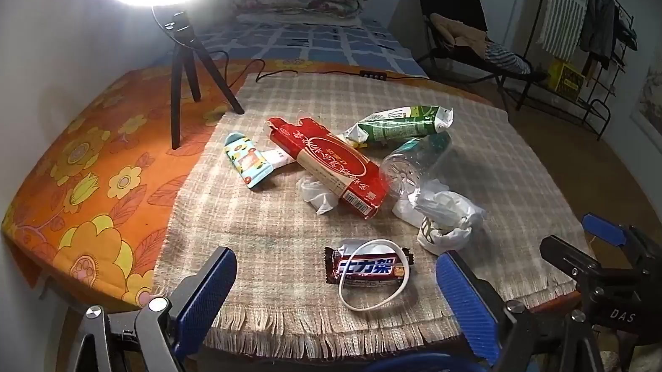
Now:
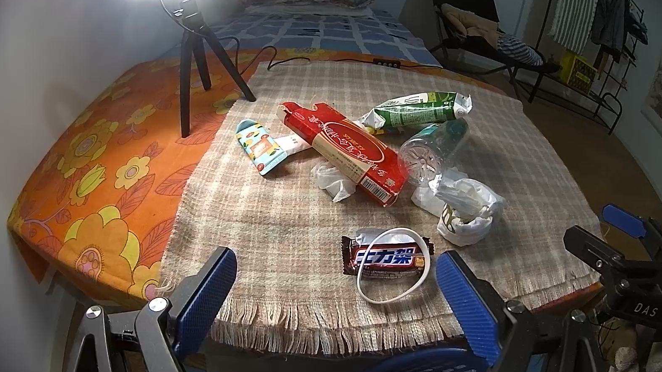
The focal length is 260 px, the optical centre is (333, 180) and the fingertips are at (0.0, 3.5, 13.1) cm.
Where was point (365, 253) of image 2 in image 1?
[346, 263]
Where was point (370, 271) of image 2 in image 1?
[351, 281]
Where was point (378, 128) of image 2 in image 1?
[362, 141]
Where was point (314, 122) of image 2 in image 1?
[299, 138]
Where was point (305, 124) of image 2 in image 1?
[290, 140]
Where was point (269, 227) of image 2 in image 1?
[256, 238]
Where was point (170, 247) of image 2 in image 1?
[162, 256]
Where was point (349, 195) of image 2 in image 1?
[332, 208]
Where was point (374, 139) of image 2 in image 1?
[357, 153]
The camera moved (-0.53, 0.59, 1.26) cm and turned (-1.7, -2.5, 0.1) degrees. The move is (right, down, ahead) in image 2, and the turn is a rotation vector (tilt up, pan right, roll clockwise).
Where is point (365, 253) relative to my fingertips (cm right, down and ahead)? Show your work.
Match in image 1: (346, 263)
Lens distortion: small
Without the rotation = (346, 263) rotated by (1.7, 2.5, -0.1) degrees = (357, 255)
Disparity in x = 357 - 365 = -8 px, too small to triangulate
Depth ~ 22.5 cm
Right of the camera ~ 2.9 cm
Down from the camera ~ 6.6 cm
From the fingertips = (right, down, depth) - fingertips = (2.9, 6.6, 22.5) - (0.0, 3.5, 13.1) = (2.9, 3.1, 9.4) cm
Would closing now pinch that exact spot? no
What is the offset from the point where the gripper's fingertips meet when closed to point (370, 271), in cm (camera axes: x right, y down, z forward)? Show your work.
Match in image 1: (351, 281)
Lens distortion: small
Without the rotation = (351, 281) rotated by (1.7, 2.5, -0.1) degrees = (362, 273)
Disparity in x = 362 - 370 = -8 px, too small to triangulate
Depth ~ 21.6 cm
Right of the camera ~ 3.2 cm
Down from the camera ~ 8.0 cm
From the fingertips = (right, down, depth) - fingertips = (3.2, 8.0, 21.6) - (0.0, 3.5, 13.1) = (3.2, 4.5, 8.5) cm
Would closing now pinch that exact spot? no
